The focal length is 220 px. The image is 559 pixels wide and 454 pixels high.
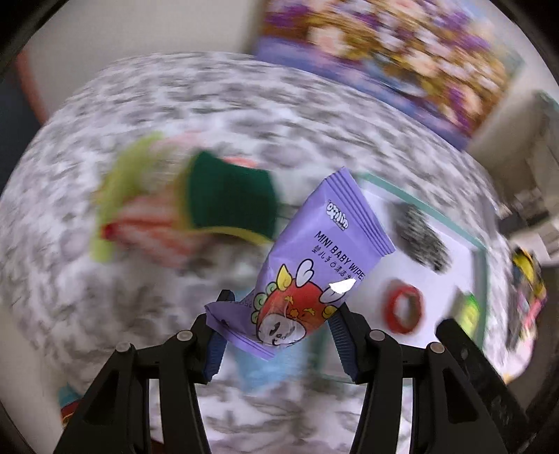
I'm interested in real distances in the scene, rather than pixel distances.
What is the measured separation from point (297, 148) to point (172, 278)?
22.3 centimetres

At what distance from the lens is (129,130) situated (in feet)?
0.798

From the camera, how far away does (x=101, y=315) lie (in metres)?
0.161

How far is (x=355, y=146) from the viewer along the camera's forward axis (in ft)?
0.969

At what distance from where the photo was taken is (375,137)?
0.313 meters

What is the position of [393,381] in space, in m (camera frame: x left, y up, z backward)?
(-0.036, -0.044, -0.049)

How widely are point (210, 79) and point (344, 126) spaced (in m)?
0.267

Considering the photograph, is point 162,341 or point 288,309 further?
point 162,341

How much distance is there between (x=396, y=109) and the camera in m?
0.378

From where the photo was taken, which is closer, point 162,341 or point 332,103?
point 162,341

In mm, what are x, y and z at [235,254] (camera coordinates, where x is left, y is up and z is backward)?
(43, -15, -211)

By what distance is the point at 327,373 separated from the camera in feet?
0.595

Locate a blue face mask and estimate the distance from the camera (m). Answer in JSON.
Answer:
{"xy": [265, 366], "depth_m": 0.178}

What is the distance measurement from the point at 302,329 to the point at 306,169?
212 millimetres

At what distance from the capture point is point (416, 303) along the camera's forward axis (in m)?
0.210

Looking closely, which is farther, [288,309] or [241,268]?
[241,268]

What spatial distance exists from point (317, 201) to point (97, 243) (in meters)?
0.238

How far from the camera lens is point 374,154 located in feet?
0.975
